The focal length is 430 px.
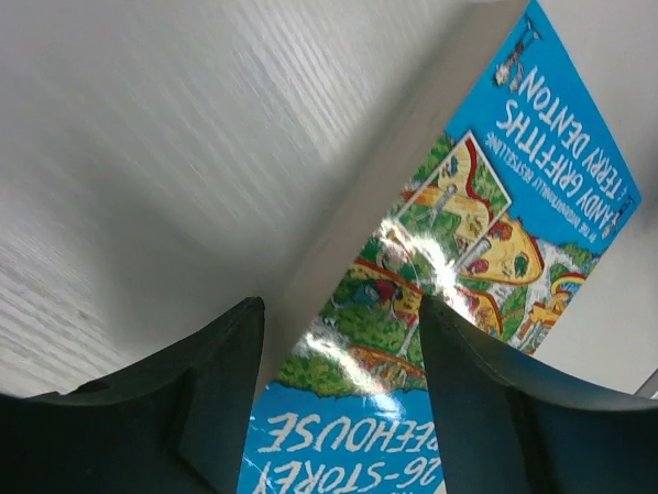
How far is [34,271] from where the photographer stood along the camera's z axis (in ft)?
0.372

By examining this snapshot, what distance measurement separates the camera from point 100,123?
0.355 ft

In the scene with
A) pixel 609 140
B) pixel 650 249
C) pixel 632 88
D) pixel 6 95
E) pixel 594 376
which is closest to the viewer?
pixel 6 95

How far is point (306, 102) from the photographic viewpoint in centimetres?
13.0

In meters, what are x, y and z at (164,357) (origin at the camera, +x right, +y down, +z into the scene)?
(-0.035, 0.024, 0.093)

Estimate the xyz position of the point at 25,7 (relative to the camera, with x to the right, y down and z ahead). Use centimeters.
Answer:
(-6.6, -5.2, 9.4)

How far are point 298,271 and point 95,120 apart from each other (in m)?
0.076

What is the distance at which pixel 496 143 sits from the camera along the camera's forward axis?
0.141 meters

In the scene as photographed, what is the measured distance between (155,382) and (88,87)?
0.074 metres

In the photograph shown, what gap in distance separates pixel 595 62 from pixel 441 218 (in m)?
0.109

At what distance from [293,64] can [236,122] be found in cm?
2.4

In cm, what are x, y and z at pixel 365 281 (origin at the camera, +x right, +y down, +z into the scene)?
(1.2, 1.1, 13.8)

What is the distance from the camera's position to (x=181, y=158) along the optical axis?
120 mm

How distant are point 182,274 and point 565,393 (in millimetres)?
106

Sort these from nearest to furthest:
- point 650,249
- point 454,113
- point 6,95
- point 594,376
point 6,95 → point 454,113 → point 650,249 → point 594,376

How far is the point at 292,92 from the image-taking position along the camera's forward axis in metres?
0.127

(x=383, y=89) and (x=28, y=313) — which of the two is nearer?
(x=28, y=313)

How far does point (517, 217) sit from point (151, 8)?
0.135 meters

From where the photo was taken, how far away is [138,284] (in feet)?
0.417

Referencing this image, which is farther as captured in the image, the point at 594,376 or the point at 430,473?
the point at 594,376

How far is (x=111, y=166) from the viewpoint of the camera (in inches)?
4.44

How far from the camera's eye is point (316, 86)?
0.130 metres

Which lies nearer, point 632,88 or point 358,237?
point 358,237
